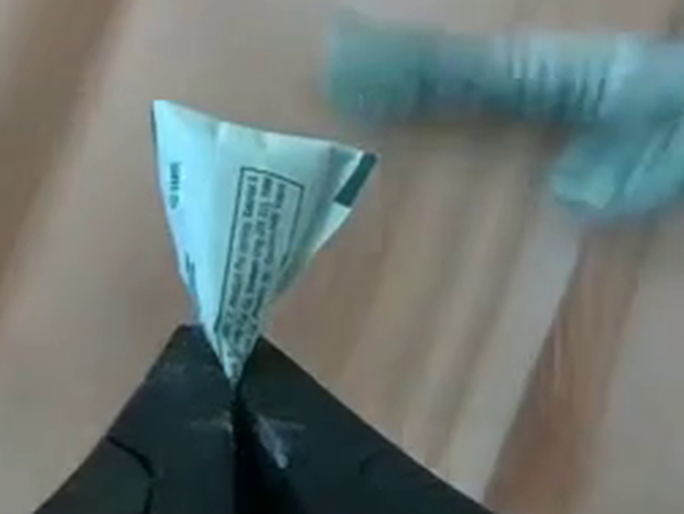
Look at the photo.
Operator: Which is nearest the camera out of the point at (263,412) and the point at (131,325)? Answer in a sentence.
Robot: Of the point at (263,412) and the point at (131,325), the lower depth value goes to the point at (263,412).
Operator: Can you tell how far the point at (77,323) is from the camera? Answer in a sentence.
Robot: From the viewpoint of this photo, the point at (77,323) is 14.6 cm away.
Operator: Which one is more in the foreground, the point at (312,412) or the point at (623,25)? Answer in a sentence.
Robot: In the comparison between the point at (312,412) and the point at (623,25), the closer to the camera is the point at (312,412).
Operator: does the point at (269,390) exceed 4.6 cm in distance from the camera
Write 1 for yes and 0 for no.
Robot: 1
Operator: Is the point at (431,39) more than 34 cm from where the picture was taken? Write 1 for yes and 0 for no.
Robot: 0
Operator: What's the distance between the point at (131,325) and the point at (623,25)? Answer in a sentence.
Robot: The point at (131,325) and the point at (623,25) sit about 9.9 cm from each other.
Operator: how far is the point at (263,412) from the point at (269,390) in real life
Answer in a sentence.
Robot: A string stretched from the point at (269,390) to the point at (263,412) would measure 0.5 cm.
